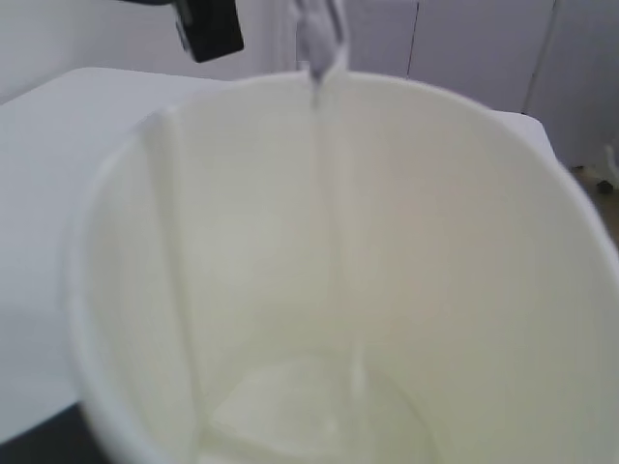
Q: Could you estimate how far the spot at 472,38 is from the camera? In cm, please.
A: 145
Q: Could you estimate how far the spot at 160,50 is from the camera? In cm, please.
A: 82
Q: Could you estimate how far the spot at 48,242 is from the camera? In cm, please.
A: 35
